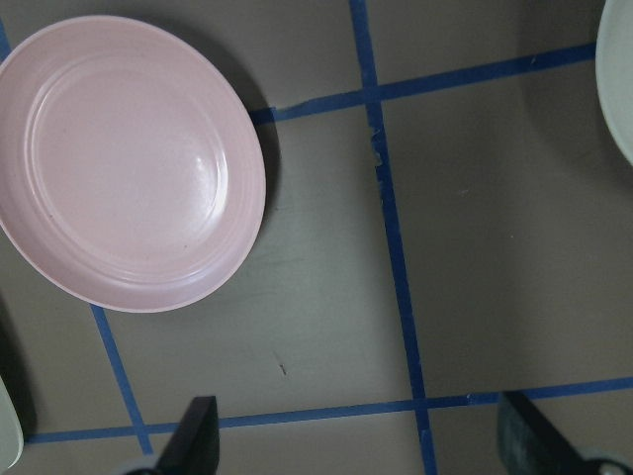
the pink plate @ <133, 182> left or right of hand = left
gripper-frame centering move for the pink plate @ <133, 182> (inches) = left 5.8; up 3.1
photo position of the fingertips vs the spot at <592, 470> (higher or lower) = higher
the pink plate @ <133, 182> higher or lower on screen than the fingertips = higher
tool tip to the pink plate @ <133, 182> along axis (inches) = 7.1
